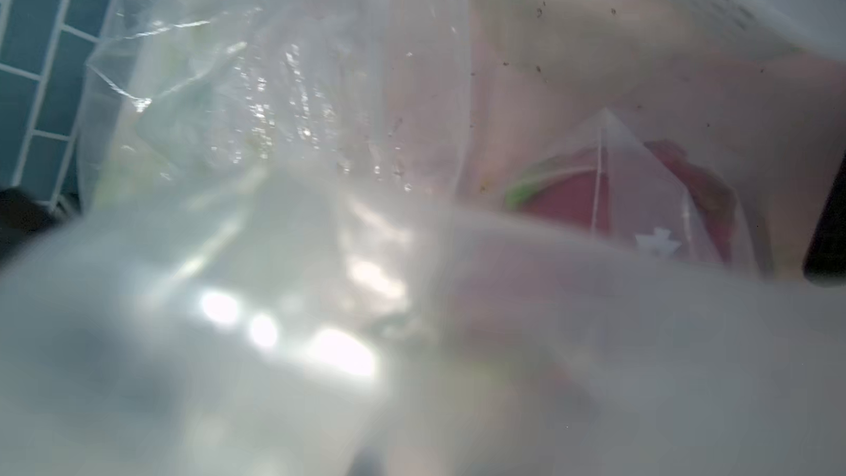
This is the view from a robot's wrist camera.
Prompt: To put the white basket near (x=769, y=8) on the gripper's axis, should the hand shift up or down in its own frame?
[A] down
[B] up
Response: B

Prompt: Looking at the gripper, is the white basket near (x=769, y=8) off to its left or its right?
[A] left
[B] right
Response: B

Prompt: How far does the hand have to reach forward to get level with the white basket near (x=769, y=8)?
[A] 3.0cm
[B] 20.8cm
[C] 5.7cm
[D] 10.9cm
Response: C

